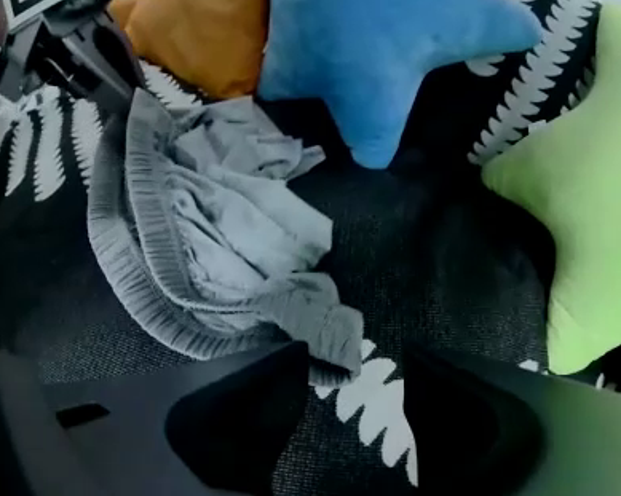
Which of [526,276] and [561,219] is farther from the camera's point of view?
[526,276]

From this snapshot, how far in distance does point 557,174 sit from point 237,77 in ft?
1.222

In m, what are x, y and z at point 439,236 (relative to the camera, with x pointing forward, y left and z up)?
(0.199, -0.117, 0.009)

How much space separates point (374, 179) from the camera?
241mm

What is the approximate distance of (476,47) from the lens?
0.135 m

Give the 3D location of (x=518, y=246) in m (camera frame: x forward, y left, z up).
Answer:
(0.190, -0.209, -0.003)

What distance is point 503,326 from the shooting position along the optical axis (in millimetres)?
148

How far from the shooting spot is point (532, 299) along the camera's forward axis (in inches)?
6.22

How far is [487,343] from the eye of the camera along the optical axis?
142mm

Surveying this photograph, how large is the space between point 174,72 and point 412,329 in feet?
1.399

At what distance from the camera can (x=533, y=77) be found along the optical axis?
138 millimetres

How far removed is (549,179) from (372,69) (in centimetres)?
18.0

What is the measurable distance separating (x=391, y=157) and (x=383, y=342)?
202 mm

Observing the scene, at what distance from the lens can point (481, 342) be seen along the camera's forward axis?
143 millimetres

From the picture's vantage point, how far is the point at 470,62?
17.0 cm

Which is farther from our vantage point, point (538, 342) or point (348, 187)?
point (348, 187)

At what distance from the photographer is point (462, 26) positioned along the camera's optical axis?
0.123m

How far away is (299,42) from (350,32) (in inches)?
2.28

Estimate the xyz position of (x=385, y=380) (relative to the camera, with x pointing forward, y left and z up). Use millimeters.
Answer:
(134, -43, -82)

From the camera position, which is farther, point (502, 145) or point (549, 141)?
point (502, 145)

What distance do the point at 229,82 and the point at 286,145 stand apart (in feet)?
0.482
